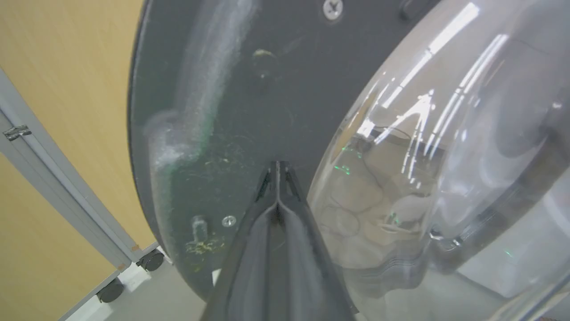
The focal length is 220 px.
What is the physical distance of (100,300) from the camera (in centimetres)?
60.8

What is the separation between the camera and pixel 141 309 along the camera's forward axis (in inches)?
22.97

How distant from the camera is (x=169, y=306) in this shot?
585mm

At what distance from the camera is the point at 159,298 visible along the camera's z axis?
1.988 ft

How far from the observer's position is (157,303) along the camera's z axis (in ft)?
1.954

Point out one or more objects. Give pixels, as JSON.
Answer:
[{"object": "washing machine door", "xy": [249, 89]}]
